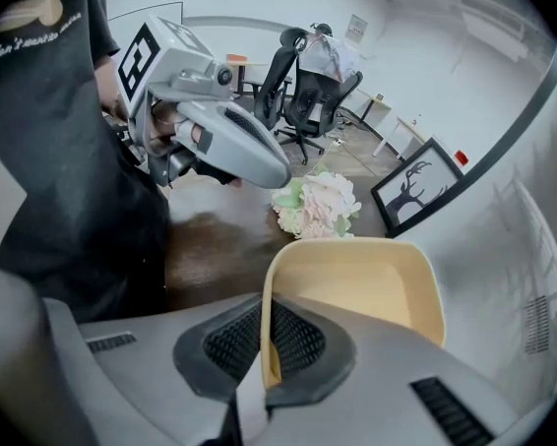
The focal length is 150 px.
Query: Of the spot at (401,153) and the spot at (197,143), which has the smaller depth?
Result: the spot at (197,143)
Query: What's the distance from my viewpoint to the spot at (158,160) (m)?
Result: around 0.120 m
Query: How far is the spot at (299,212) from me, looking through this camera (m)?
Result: around 0.220 m
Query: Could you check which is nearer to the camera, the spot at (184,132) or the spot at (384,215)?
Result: the spot at (184,132)
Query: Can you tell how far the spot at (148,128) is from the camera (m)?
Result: around 0.079 m
